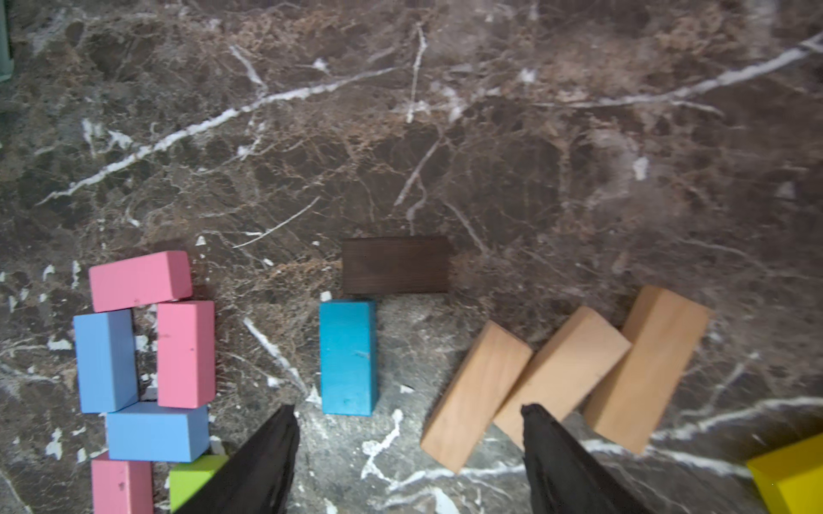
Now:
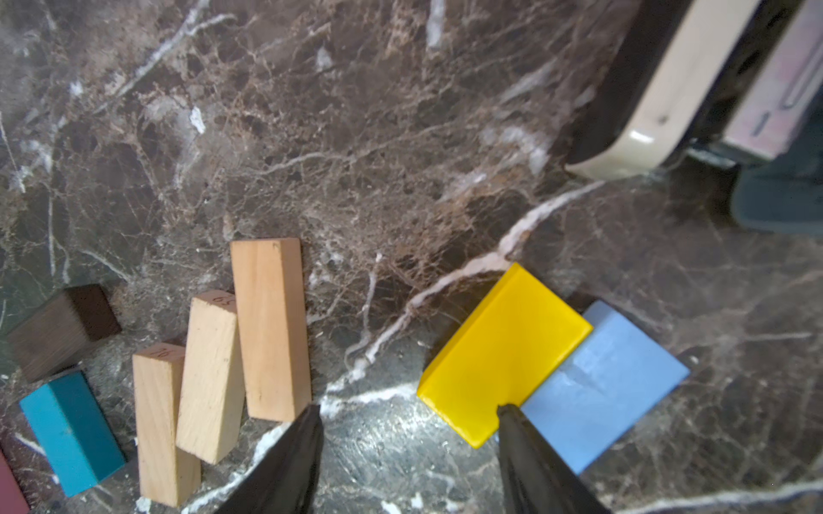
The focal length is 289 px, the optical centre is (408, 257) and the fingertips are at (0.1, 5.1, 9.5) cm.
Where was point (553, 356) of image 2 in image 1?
out of view
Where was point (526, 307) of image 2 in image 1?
out of view
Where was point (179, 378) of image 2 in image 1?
[533, 367]
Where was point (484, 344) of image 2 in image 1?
out of view
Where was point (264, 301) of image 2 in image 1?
[668, 347]
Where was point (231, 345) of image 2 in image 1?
[611, 367]
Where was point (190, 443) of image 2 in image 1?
[509, 426]
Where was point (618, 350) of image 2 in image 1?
out of view
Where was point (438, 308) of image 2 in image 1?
[787, 418]
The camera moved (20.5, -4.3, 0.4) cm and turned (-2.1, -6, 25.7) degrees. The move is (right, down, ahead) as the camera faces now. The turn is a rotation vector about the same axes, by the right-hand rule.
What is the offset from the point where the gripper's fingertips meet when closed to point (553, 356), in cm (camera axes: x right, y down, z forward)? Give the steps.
In image 1: out of view, so can't triangulate
Depth by eye ≈ 9.8 cm
Right of the camera ≈ 4.9 cm
Down from the camera ≈ 3.1 cm
From the fingertips = (right, down, depth) − fingertips = (4.9, 3.1, 9.8) − (0.1, 5.1, 9.5) = (4.8, -2.0, 0.3) cm
Would closing now pinch that exact spot? maybe
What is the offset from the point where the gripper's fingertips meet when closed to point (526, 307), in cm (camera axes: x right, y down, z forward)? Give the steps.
In image 1: out of view, so can't triangulate
Depth by eye ≈ 9.8 cm
Right of the camera = (x − centre x) × depth / focal length = (526 − 408) × 9.8 / 289 = 4.0 cm
Down from the camera = (y − centre y) × depth / focal length = (307 − 257) × 9.8 / 289 = 1.7 cm
From the fingertips = (right, down, depth) − fingertips = (4.0, 1.7, 9.8) − (0.1, 5.1, 9.5) = (3.9, -3.4, 0.3) cm
Would closing now pinch that exact spot? no
